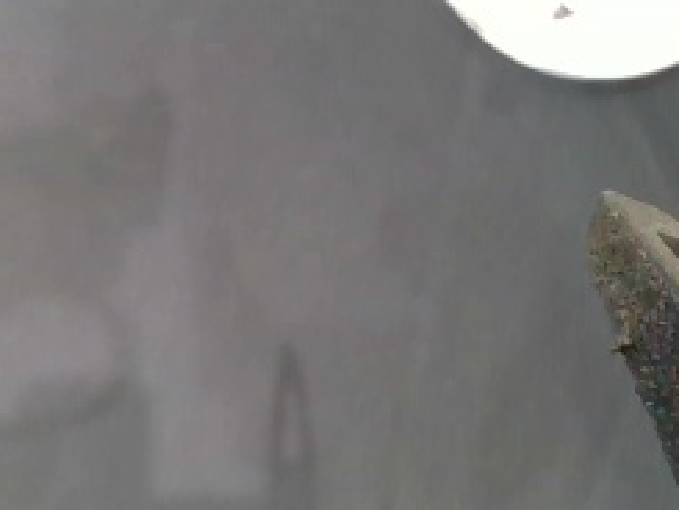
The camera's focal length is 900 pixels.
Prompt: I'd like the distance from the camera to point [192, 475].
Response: 29.7 cm.

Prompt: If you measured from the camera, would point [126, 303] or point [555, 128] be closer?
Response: Point [126, 303].

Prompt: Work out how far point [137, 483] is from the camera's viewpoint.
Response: 29.1 cm.

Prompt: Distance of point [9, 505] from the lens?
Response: 27.6 cm.

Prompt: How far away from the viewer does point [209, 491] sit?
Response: 29.8 cm.

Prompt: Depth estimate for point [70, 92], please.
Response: 29.7 cm.

